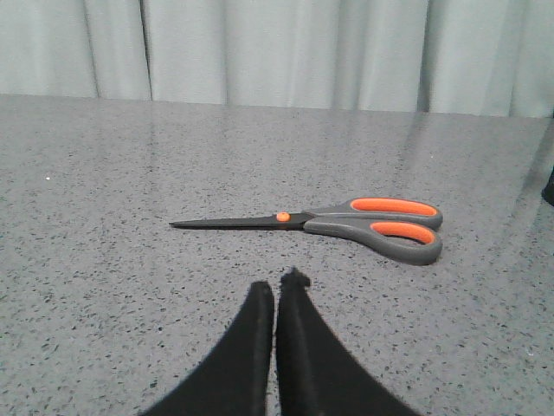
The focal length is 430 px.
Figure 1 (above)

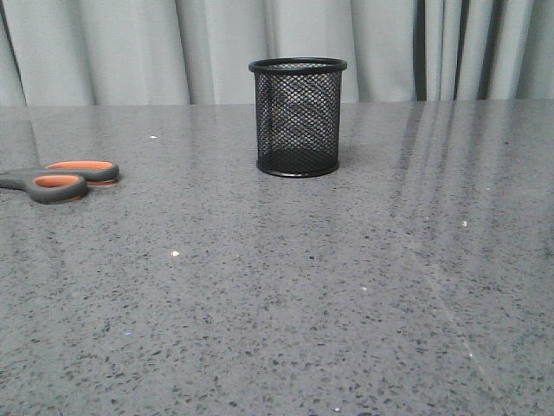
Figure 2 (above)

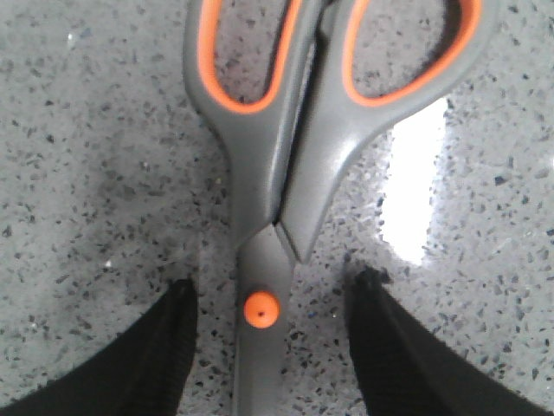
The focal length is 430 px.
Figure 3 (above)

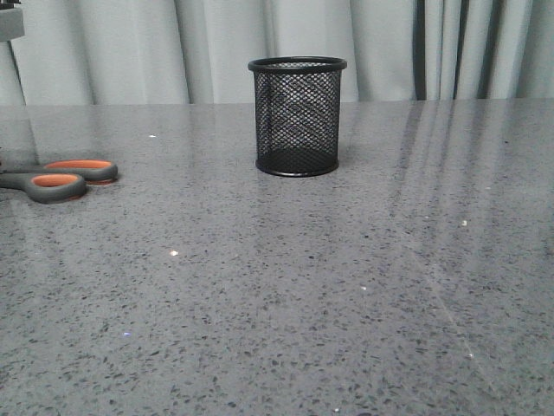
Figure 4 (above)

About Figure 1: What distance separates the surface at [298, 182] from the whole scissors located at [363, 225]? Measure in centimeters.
10.2
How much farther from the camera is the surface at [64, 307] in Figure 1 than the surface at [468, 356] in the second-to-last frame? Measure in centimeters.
9.9
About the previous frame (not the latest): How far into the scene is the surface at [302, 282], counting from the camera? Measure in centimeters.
12.9
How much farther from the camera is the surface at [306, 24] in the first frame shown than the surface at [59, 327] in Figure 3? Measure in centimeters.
44.9
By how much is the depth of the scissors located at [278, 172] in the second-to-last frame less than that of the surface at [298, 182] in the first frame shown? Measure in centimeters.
27.4
